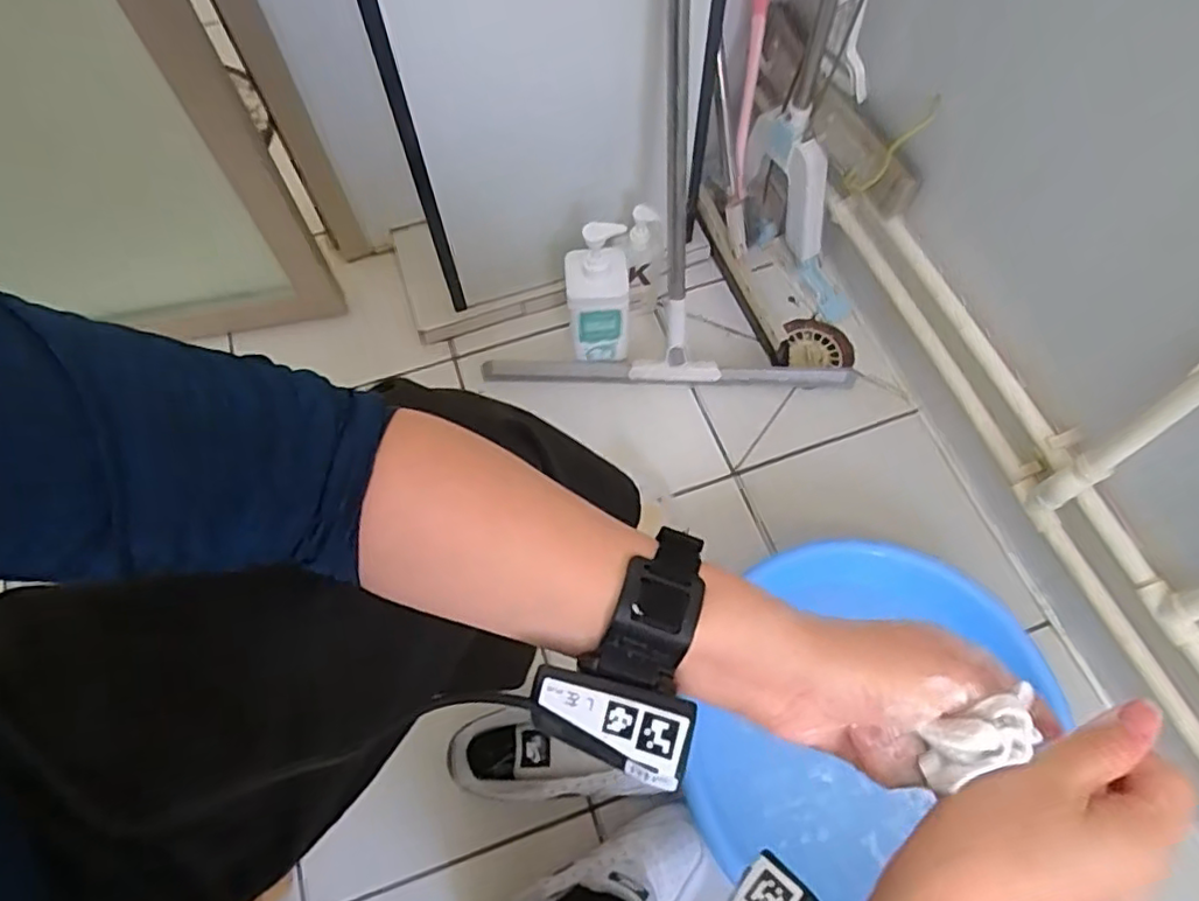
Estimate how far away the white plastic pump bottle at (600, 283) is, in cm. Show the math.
Edge pixels: (596, 221), (596, 361)
Physical size ≈ 17.4 cm
Size in pixels = 361 − 221 = 140 px
Focal length ≈ 700 px
Distance from the camera = focal length × physical size / size in pixels = 700 × 17.4 / 140 = 87.0 cm
